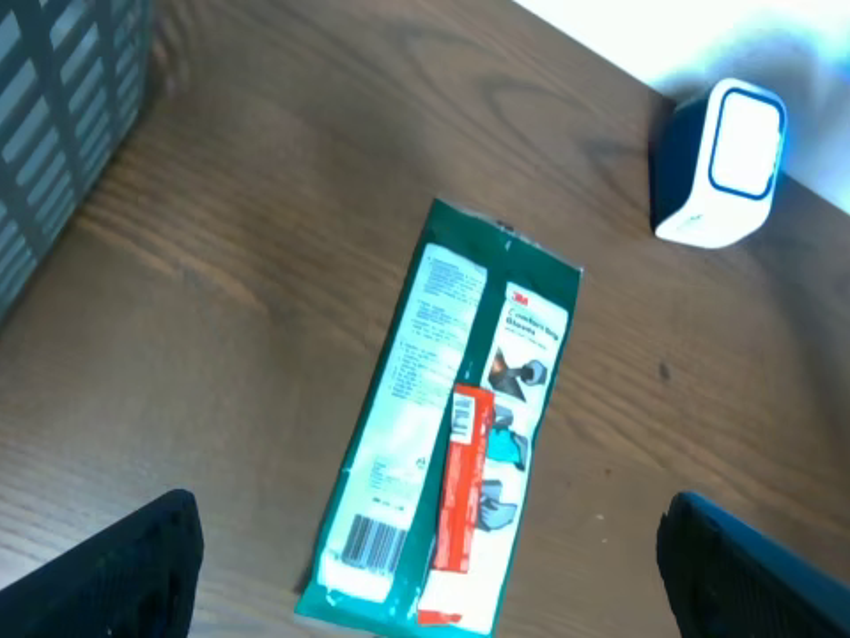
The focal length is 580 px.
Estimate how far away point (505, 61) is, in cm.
49.5
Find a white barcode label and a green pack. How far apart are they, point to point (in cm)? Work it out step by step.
White barcode label: pixel (376, 539), depth ≈ 36.7 cm
Green pack: pixel (489, 291), depth ≈ 43.5 cm
Gap in the image plane ≈ 18.0 cm
Depth gap = 43.5 - 36.7 = 6.8 cm
Distance = sqrt(gap in the image plane^2 + depth gap^2) = sqrt(18.0^2 + 6.8^2) = 19.2 cm
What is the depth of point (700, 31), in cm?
48.8
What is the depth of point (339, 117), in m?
0.427
